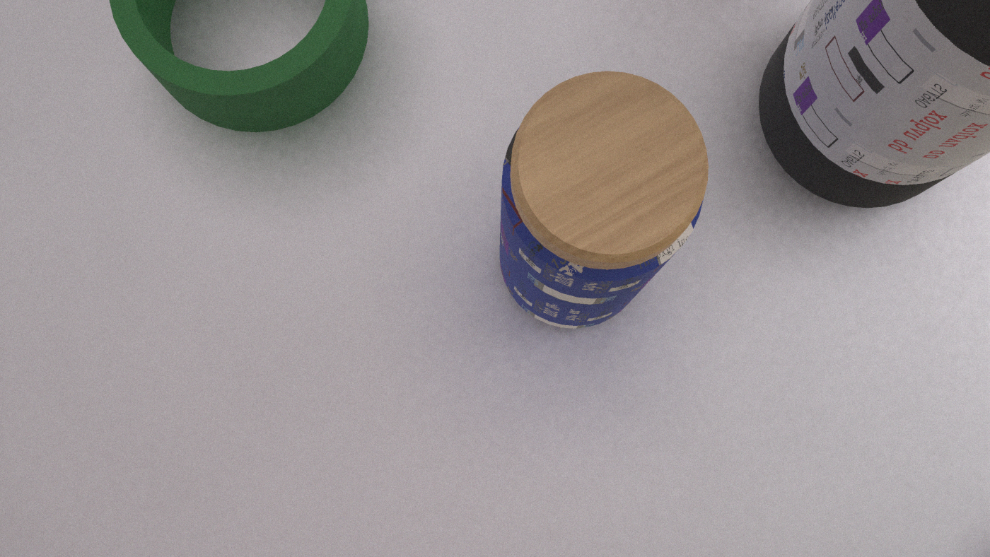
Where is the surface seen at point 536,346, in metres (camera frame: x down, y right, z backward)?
(0.028, 0.017, -0.437)

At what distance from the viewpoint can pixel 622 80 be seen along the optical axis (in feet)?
0.981

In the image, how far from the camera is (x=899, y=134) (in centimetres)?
35.8

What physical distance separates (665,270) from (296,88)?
16.7 centimetres

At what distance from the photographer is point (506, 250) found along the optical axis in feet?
1.201

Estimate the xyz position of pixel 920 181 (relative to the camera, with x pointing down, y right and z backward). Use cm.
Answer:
(-3.7, 16.1, -40.3)

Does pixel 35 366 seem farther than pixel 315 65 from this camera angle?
Yes

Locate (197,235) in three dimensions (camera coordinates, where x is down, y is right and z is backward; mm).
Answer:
(-18, -124, -444)

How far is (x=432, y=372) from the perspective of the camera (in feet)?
1.429

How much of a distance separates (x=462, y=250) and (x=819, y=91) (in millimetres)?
154

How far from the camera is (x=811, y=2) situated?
1.289ft

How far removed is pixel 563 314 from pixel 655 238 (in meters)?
0.105

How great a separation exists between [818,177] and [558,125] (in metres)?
0.174

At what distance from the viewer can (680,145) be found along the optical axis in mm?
296

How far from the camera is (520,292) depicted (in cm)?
40.0

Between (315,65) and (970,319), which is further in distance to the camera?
(970,319)

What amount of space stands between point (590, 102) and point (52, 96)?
10.53 inches

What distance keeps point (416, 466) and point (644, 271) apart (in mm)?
161

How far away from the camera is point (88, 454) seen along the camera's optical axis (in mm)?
430

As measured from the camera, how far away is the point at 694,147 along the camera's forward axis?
0.971 ft

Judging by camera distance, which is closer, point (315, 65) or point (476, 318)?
point (315, 65)
